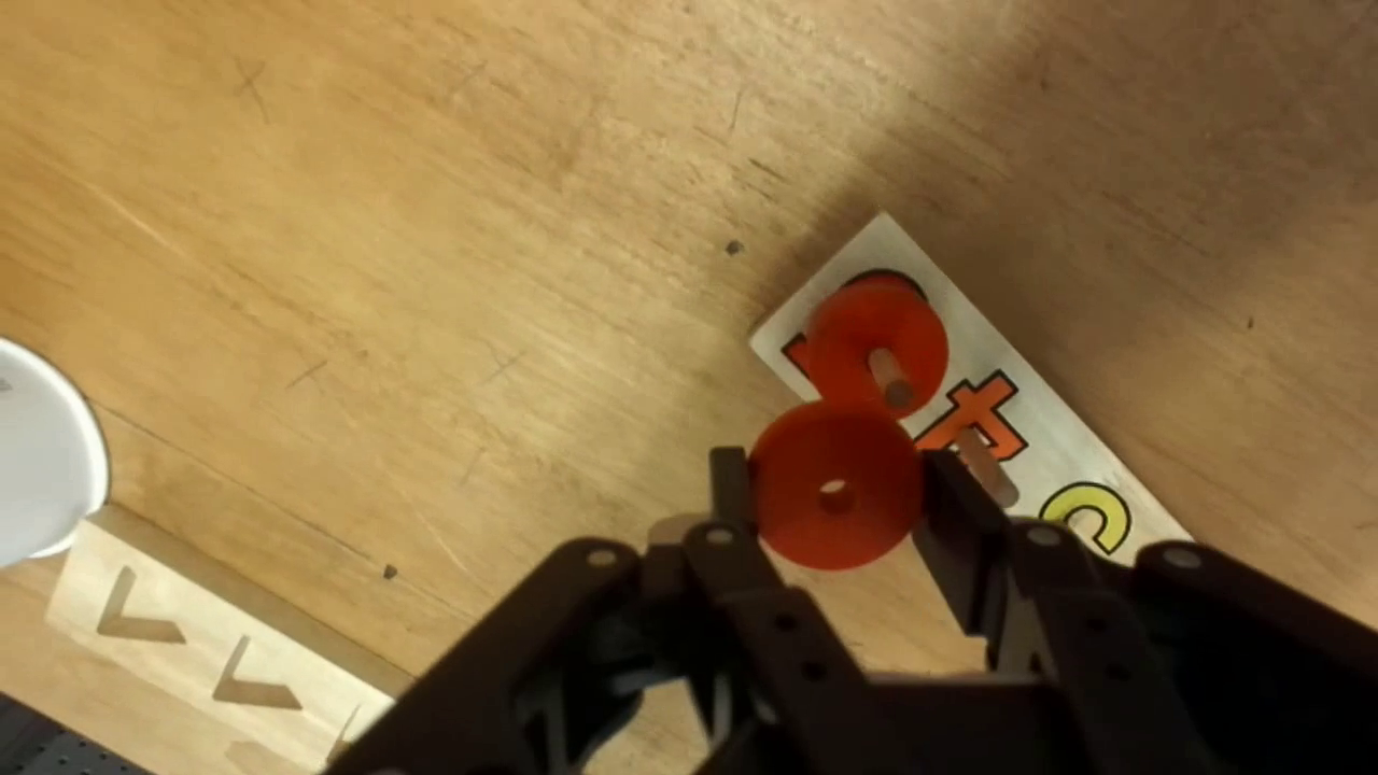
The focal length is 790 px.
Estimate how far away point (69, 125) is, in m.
0.243
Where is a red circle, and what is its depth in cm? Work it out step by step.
Position in the image: (830, 523)
Opposite edges: (836, 404), (836, 569)
Apparent span = 569 - 404 = 165 px
True span ≈ 3.4 cm
Depth = focal length × true span / apparent span = 790 × 3.4 / 165 = 16.3 cm
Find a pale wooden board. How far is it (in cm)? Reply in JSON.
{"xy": [179, 631], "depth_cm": 29.0}
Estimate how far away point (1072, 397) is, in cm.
23.7
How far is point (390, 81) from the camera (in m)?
0.228
